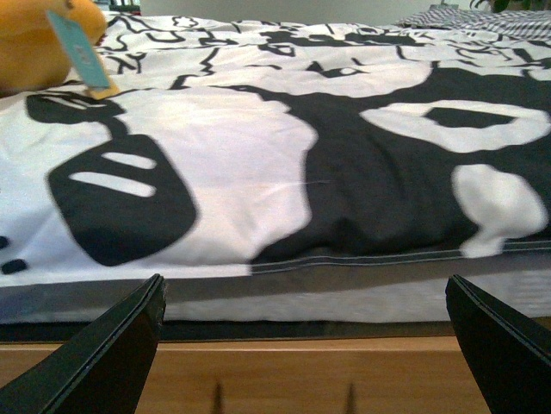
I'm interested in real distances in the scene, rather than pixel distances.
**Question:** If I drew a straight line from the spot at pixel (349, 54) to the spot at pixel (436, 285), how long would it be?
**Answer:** Around 38 centimeters.

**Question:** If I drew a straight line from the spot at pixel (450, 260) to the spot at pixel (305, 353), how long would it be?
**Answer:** Around 10 centimeters.

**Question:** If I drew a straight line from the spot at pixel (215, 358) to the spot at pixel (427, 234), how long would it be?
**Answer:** Around 14 centimeters.

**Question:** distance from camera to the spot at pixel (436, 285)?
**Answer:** I'd estimate 20 centimeters.

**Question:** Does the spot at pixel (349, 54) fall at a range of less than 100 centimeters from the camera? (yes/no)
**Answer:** Yes

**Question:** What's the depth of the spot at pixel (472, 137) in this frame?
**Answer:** Looks like 24 centimeters.

